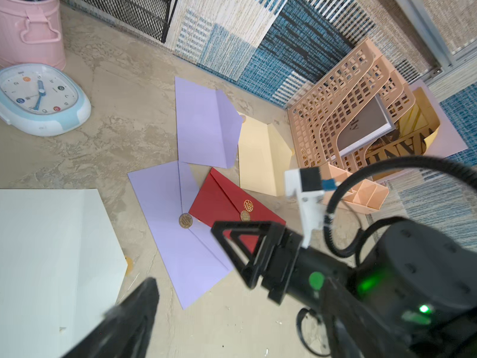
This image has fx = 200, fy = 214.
In image coordinates where y increases downward, which object has the smaller y value: the opened lavender envelope at column 204, row 124 or the red envelope at column 229, row 201?
The opened lavender envelope
A person faces the camera. To push the opened cream envelope at column 259, row 160 toward the sealed lavender envelope at column 166, row 217, which way should they slide it, their left or right?
Right
If a waterline drawn on the image rose steadily from its bottom edge, which of the red envelope at column 229, row 201 or the opened lavender envelope at column 204, row 124 would it reach last?
The opened lavender envelope
If the sealed lavender envelope at column 166, row 217 and the opened cream envelope at column 259, row 160 swapped places, on which side of the opened cream envelope at column 259, row 160 would the sealed lavender envelope at column 166, row 217 then be in the image, right or left?
Right
